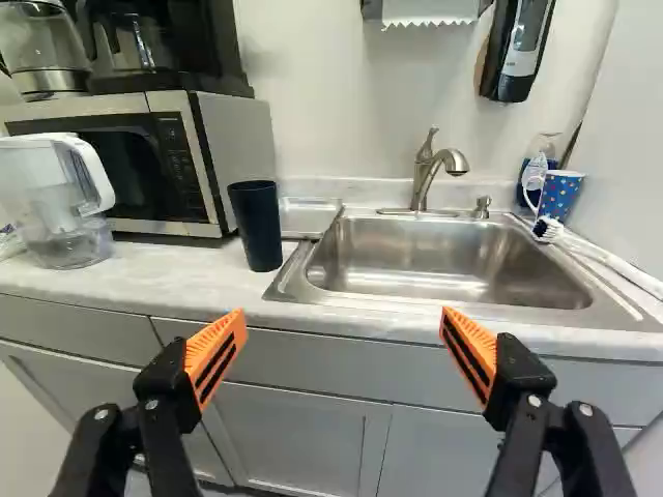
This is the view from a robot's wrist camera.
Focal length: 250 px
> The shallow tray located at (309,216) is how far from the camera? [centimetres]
76.3 centimetres
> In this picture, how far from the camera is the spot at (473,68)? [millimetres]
680 millimetres
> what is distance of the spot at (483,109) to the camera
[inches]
28.4 inches
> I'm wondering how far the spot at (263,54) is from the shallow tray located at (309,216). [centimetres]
51.2 centimetres
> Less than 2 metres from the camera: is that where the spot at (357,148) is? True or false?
true
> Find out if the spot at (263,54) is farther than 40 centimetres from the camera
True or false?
true
